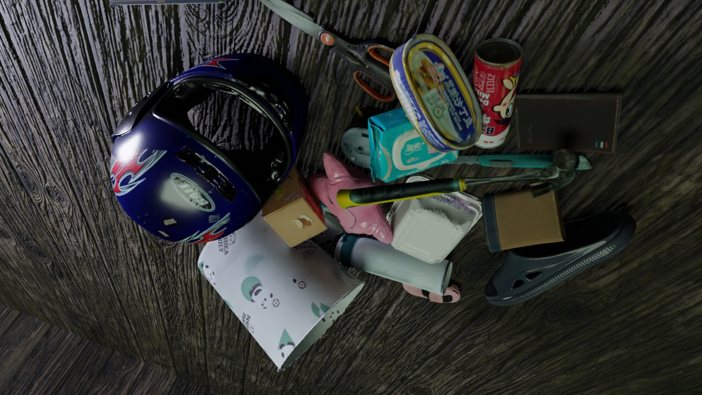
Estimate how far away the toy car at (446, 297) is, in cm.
103.7
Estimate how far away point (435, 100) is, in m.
0.59
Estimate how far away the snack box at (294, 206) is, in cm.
88.2
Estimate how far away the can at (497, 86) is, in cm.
62.3
